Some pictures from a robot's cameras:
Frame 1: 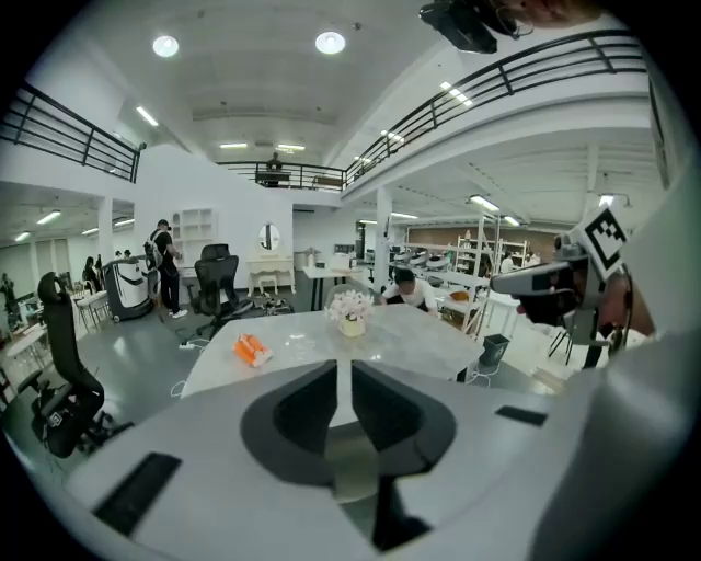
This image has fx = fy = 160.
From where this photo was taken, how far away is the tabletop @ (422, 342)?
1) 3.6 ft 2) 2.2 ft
2)
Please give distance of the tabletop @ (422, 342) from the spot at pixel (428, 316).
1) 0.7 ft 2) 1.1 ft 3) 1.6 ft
2)
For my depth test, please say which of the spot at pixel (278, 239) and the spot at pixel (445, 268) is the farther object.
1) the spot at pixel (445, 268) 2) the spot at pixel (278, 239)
2)
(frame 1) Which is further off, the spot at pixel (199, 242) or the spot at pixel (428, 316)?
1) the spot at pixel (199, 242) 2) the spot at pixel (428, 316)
1)
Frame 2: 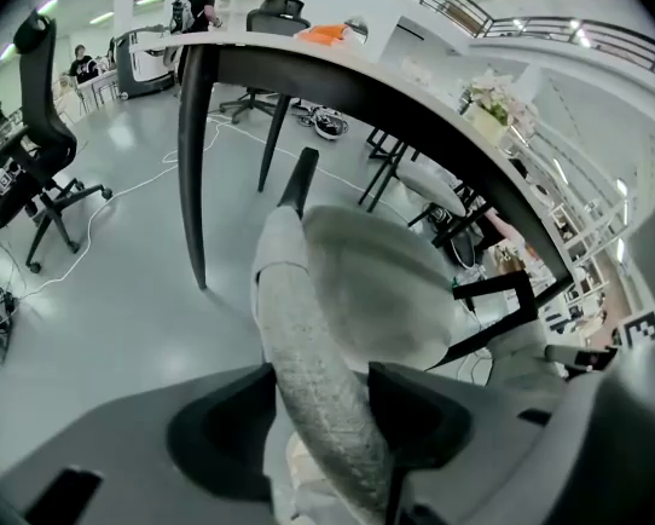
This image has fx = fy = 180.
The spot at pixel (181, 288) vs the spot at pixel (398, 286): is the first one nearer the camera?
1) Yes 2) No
2)
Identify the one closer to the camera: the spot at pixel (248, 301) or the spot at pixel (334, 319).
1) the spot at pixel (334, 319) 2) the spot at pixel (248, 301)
1)
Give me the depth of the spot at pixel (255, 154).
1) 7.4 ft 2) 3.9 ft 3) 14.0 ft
2)
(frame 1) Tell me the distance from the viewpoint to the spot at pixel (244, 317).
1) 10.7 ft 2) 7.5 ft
2)
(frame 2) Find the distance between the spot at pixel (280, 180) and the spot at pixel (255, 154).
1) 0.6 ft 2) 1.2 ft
2)
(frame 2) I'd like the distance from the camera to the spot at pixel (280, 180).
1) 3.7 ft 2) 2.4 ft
1)
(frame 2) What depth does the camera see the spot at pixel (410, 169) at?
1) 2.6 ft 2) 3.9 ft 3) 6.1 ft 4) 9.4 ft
1)
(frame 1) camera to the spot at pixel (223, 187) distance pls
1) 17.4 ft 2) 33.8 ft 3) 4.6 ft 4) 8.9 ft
4)
